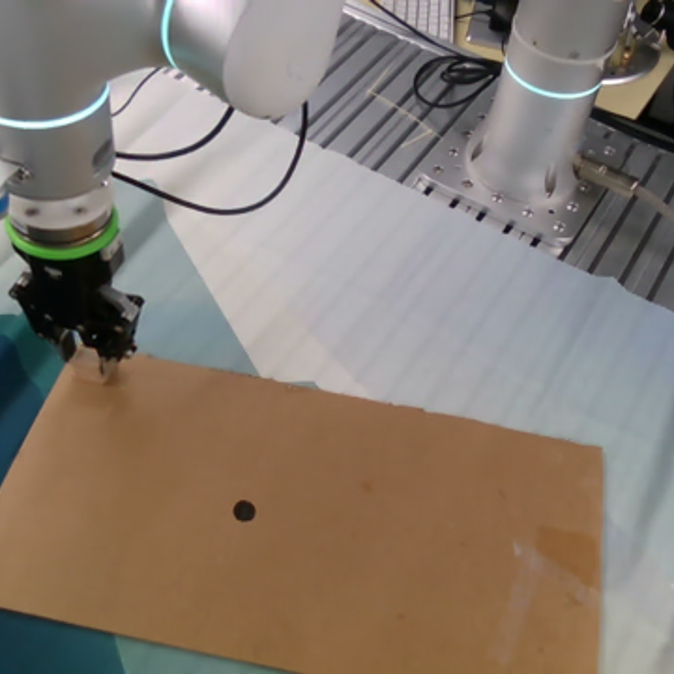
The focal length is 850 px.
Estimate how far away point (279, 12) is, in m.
0.561
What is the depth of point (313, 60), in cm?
60.8
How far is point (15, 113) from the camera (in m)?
0.589
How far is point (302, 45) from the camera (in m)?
0.587
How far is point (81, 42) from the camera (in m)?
0.573
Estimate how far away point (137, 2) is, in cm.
57.5
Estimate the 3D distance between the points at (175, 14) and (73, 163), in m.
0.139
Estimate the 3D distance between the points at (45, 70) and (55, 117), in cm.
3.9
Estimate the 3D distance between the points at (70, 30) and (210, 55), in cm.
9.1
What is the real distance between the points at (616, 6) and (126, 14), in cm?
57.4
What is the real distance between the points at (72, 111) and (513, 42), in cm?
58.5
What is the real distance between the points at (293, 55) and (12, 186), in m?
0.241
